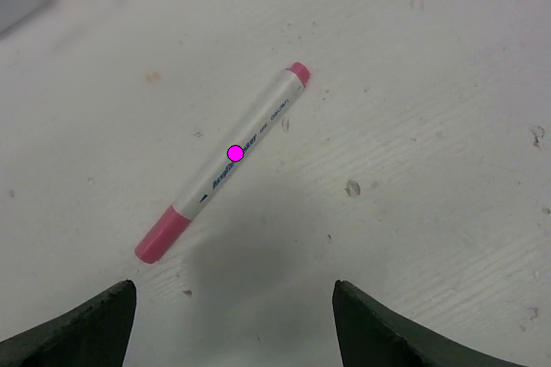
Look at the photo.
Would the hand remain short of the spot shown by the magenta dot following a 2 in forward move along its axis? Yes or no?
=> Yes.
